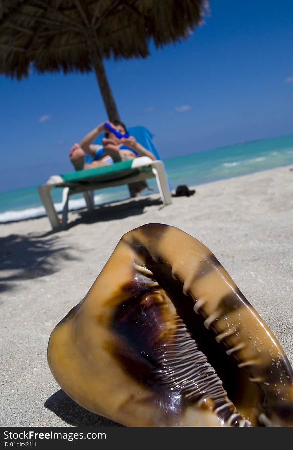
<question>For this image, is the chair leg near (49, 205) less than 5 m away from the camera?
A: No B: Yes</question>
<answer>B</answer>
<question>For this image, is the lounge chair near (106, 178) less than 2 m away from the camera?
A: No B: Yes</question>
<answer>A</answer>
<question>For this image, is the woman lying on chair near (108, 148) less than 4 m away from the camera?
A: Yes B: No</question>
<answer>A</answer>
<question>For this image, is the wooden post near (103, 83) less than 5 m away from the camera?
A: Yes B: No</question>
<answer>A</answer>
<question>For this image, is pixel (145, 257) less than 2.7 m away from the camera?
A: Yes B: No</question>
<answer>A</answer>
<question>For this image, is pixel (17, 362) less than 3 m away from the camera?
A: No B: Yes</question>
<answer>B</answer>
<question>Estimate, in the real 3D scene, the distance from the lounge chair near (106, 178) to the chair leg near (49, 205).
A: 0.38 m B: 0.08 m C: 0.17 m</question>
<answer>A</answer>
